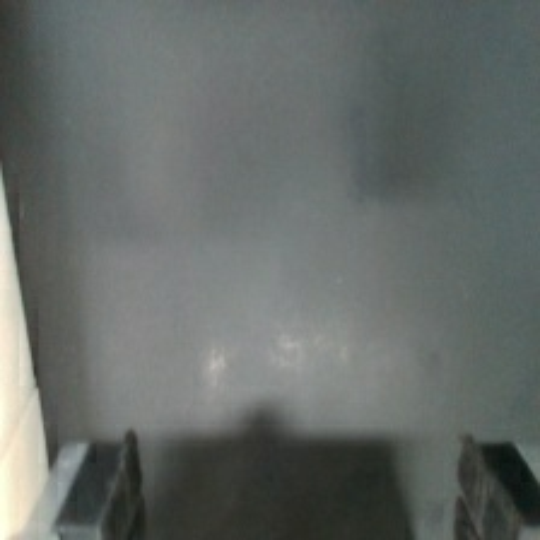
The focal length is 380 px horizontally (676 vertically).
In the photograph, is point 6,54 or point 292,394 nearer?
point 6,54

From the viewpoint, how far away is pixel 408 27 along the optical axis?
9.4 centimetres

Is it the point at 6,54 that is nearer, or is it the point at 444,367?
the point at 6,54

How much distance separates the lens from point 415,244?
0.11 meters

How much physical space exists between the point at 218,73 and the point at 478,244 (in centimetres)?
7.9

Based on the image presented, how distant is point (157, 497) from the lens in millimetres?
125

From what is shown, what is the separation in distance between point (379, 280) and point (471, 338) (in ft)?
0.11

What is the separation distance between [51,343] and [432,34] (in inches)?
4.42

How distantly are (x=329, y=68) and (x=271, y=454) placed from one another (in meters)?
0.07

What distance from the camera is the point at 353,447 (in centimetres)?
12.6

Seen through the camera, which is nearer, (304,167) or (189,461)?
(304,167)

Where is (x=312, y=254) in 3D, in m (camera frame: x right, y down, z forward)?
(0.011, -0.002, 0.107)

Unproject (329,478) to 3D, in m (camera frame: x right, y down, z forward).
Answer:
(0.019, 0.040, 0.129)

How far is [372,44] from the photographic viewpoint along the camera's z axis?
9.4cm

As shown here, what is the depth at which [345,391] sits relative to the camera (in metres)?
0.12

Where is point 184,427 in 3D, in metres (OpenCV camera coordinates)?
(-0.028, 0.028, 0.119)

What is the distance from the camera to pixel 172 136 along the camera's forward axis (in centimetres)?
9.6

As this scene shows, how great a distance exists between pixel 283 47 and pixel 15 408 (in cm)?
9.0

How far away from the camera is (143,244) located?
10.3 centimetres

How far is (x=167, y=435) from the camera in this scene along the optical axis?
11.9cm

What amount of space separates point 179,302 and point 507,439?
0.11 metres
